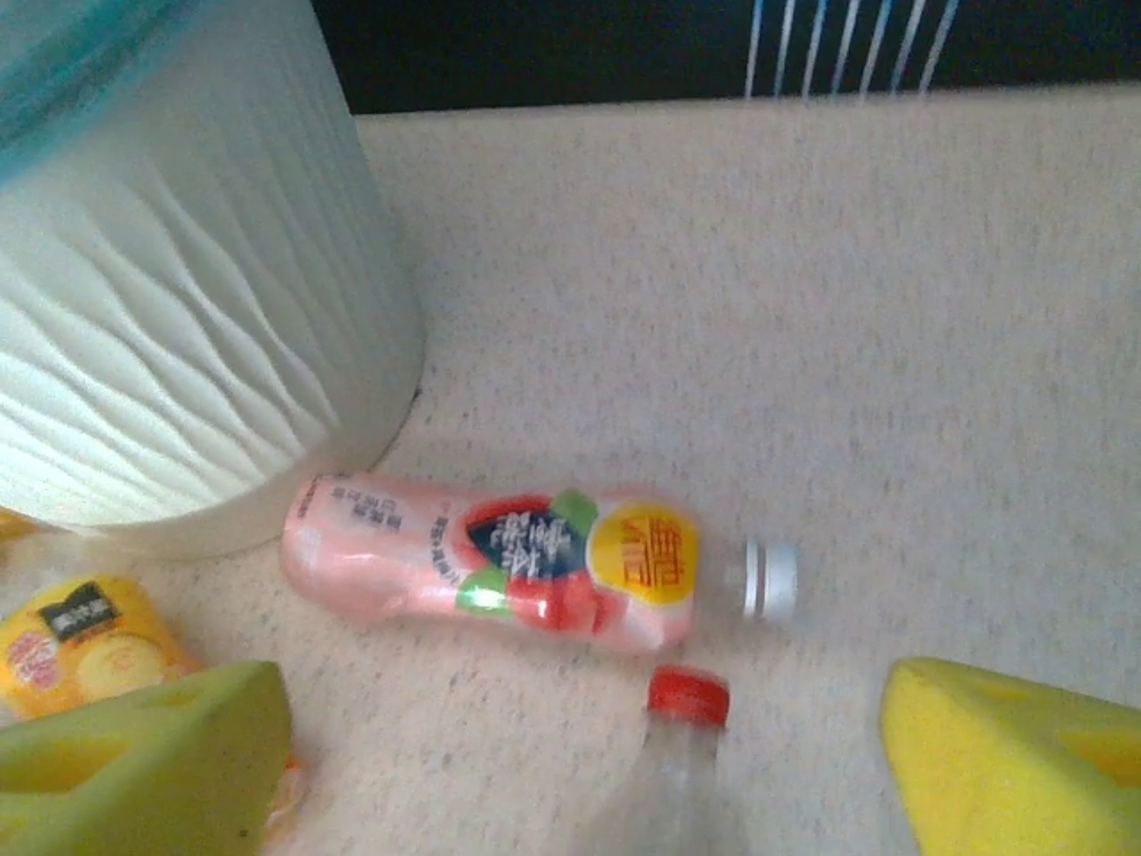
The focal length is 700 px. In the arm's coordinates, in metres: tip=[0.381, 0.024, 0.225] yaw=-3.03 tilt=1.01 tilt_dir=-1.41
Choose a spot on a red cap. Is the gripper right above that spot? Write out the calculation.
Red cap: at (690, 696)
Where the gripper would land: (627, 801)
Error right in the picture ≈ 0.025 m
Error up in the picture ≈ 0.030 m
Picture right, in the arm's axes = (cos(yaw), sin(yaw)) = (cos(-3.03), sin(-3.03)) = (-0.994, -0.111)
Picture up, in the arm's axes = (-sin(yaw), cos(yaw)) = (0.111, -0.994)
Move = error right * picture right + error up * picture up = 0.025 * (-0.994, -0.111) + 0.030 * (0.111, -0.994) = (-0.022, -0.033) m
Target = tip + move = (0.381, 0.024) + (-0.022, -0.033) = (0.359, -0.009) m
Distance to move = sqrt((-0.022)^2 + (-0.033)^2) = 0.040 m
Lined up (within 0.02 m)? 0.040 >= 0.02, so no
